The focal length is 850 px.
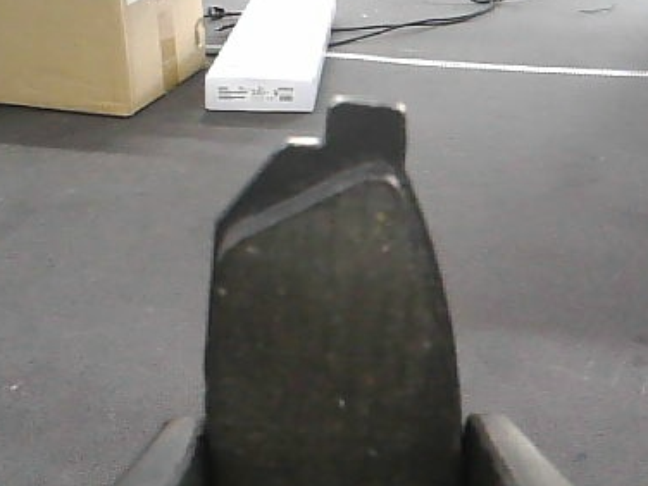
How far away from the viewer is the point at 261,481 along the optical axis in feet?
0.38

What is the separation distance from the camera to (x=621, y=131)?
1.03m

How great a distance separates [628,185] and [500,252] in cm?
21.6

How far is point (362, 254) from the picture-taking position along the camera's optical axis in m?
0.12

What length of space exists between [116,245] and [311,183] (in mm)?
669

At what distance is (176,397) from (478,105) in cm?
68.3

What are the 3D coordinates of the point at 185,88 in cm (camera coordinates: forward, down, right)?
(116.7, -20.9, -18.8)

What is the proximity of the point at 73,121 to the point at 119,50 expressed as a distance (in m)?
0.10

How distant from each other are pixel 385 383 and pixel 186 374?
485 mm

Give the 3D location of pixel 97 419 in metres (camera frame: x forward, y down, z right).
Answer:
(0.545, 0.113, -0.144)

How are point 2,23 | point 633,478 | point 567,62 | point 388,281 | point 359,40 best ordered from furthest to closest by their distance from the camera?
point 359,40
point 567,62
point 2,23
point 633,478
point 388,281

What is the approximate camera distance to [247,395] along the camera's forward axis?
0.12 m

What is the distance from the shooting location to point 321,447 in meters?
0.12

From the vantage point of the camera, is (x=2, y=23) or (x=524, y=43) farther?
(x=524, y=43)

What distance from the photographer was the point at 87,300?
2.212ft

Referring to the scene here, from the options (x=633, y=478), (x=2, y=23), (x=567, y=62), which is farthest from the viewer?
(x=567, y=62)

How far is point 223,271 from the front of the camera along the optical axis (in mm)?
118

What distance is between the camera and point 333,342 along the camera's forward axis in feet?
0.39

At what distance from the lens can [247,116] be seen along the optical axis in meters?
1.07

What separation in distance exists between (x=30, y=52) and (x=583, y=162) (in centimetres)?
66.7

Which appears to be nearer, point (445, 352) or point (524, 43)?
point (445, 352)

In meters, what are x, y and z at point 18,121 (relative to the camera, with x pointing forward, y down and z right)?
(1.049, -0.147, -0.371)

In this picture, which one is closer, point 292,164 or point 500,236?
point 292,164
